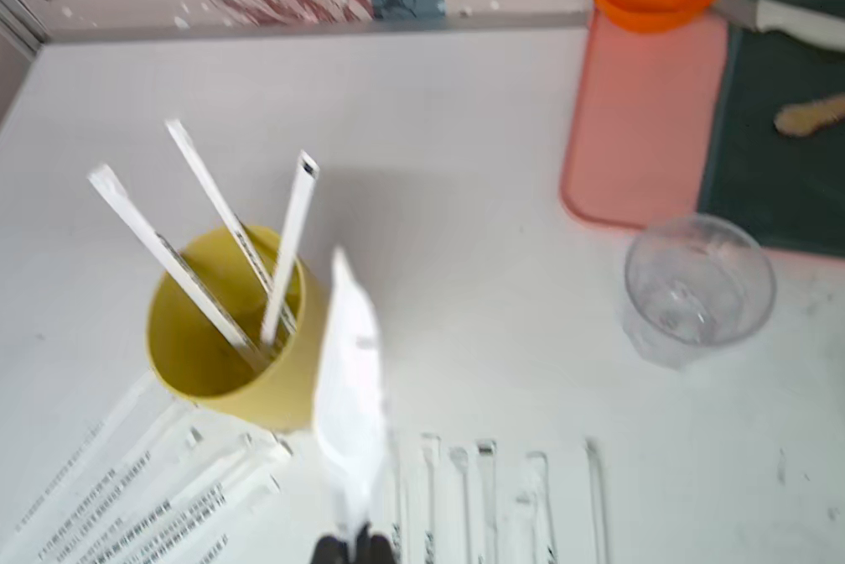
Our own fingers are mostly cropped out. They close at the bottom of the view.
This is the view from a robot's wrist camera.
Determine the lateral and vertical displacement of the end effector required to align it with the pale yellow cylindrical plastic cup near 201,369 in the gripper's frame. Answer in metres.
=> 0.109 m left; 0.176 m down
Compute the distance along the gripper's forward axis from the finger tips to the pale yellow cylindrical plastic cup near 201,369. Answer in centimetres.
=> approximately 26.7 cm
